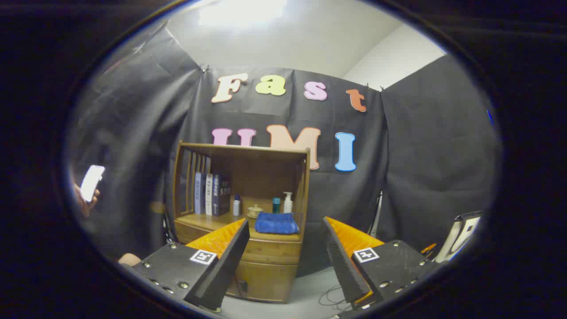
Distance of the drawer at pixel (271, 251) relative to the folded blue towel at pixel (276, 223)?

Somewhere around 141 millimeters.

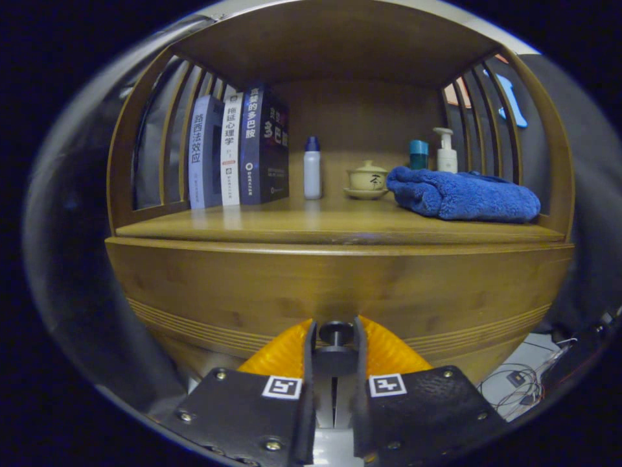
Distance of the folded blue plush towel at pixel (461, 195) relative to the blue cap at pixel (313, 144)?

Somewhere around 297 millimeters.

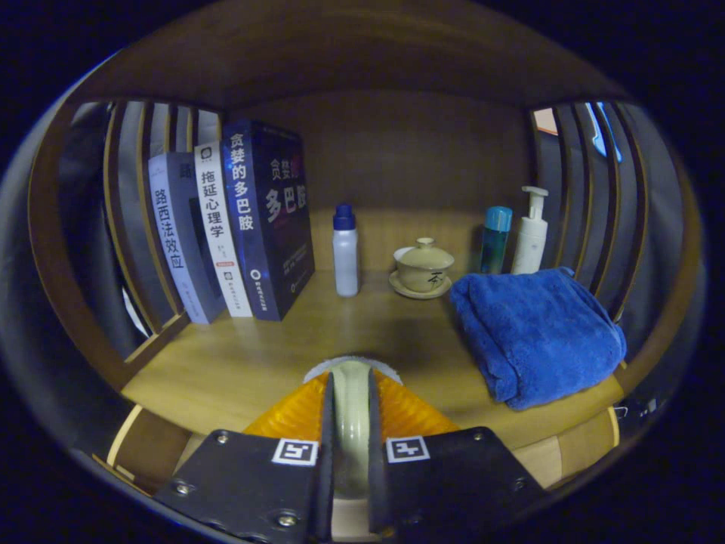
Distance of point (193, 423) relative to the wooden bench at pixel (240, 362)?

Somewhere around 93 millimeters.

